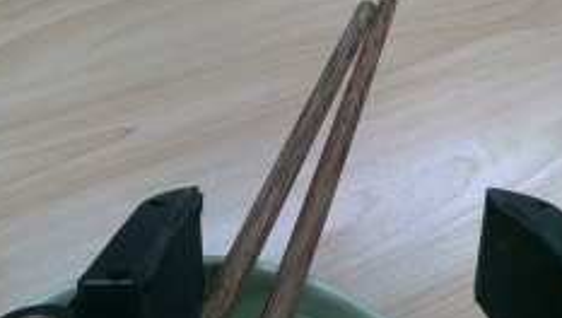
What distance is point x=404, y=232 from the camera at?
approx. 0.182m
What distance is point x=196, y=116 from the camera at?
approx. 0.208m
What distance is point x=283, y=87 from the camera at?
approx. 0.215m
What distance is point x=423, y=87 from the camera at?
approx. 0.214m
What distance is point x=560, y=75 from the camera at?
approx. 0.217m
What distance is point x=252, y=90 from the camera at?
approx. 0.214m
